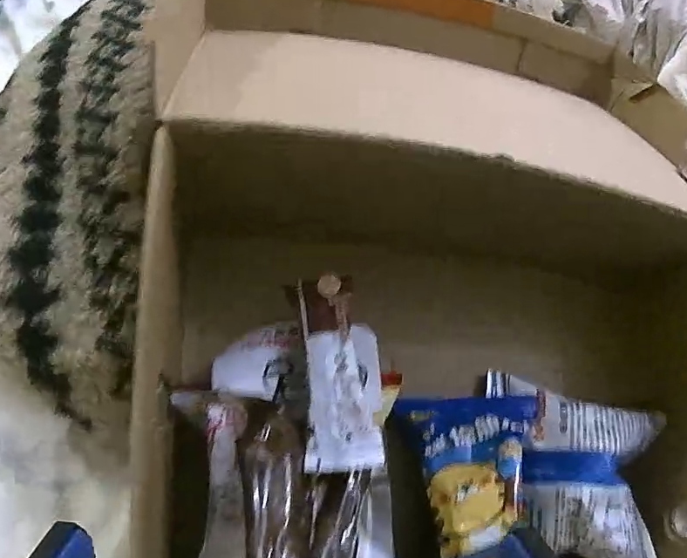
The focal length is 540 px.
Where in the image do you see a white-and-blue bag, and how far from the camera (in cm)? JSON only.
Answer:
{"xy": [587, 479], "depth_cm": 22.6}

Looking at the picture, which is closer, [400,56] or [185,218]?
[185,218]

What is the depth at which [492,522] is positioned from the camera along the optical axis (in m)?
0.202

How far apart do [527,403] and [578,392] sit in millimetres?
59

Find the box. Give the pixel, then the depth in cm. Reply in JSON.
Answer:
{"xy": [151, 366], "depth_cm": 16.0}

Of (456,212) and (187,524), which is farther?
(456,212)

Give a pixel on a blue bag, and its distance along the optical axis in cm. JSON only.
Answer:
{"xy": [465, 497], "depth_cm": 21.0}

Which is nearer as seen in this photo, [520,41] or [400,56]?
[400,56]

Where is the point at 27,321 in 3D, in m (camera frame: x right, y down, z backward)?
(-0.139, 0.014, -0.208)

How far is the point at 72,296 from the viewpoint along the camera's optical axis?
216mm

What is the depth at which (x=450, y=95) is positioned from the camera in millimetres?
248

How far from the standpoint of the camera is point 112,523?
0.721ft

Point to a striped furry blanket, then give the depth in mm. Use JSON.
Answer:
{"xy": [55, 209], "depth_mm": 236}

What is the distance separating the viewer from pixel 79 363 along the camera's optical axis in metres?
0.208

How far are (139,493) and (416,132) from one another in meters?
0.155

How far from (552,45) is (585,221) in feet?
0.586

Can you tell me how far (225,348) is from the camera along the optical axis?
254 mm

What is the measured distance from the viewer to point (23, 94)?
269 mm

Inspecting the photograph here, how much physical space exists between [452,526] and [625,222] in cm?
16.2

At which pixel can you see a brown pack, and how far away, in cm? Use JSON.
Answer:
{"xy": [290, 506], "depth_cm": 16.6}

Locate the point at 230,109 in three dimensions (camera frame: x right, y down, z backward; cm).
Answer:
(-3.8, -6.2, -18.3)

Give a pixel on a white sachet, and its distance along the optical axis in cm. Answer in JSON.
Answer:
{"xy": [343, 401], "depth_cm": 19.4}

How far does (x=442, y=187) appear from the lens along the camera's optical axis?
0.713 feet
